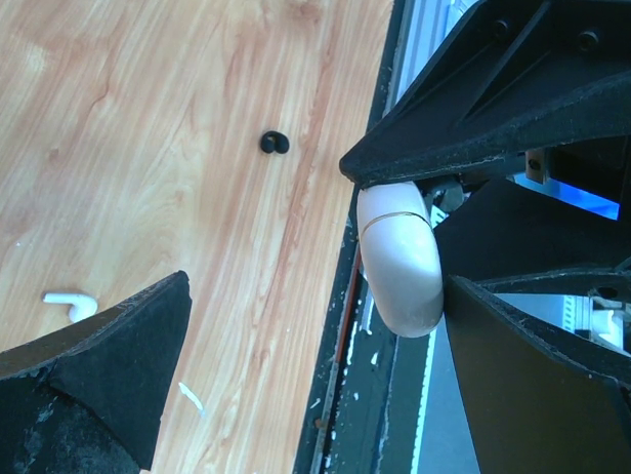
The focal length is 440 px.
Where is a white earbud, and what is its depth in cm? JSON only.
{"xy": [396, 238], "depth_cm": 12.6}
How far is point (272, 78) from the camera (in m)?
0.42
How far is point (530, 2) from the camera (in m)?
0.14
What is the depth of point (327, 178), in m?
0.45
